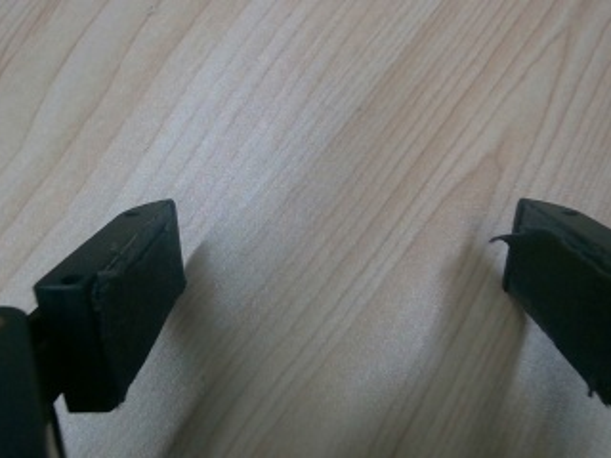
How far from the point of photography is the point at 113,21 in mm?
130

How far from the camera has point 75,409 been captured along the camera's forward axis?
2.54 inches

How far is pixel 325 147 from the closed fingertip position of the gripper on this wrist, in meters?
0.025

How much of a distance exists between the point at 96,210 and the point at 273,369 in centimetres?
6.1

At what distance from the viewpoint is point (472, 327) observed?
96 millimetres

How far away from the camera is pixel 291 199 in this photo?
0.108m

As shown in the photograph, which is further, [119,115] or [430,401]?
[119,115]

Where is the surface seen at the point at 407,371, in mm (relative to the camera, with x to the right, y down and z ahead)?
(23, 32, 93)

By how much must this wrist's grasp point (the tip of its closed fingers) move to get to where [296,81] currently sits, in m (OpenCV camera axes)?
(-0.014, -0.045, 0.010)

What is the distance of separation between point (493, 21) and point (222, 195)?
0.100 m

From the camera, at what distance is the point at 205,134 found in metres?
0.116

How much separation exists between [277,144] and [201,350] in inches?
2.24

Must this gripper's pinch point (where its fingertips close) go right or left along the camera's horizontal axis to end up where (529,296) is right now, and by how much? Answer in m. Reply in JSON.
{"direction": "right", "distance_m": 0.035}

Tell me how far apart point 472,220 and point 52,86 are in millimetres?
125

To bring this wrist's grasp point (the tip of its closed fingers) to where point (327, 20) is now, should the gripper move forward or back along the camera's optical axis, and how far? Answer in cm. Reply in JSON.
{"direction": "forward", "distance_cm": 1.8}

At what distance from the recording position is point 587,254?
70 millimetres

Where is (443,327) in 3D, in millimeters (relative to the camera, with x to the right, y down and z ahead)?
(33, 23, 96)

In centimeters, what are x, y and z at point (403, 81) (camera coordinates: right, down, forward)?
(2.9, -4.3, 12.1)

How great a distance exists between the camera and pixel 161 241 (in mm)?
81

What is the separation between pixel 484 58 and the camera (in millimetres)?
123

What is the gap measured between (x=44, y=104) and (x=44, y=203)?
1.26 inches

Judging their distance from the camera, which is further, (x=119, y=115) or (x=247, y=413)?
(x=119, y=115)

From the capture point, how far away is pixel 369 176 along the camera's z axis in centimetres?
11.0

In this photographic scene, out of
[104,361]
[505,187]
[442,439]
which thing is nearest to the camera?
[104,361]

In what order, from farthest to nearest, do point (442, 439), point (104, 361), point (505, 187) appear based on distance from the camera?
point (505, 187), point (442, 439), point (104, 361)

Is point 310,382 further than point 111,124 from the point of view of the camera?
No
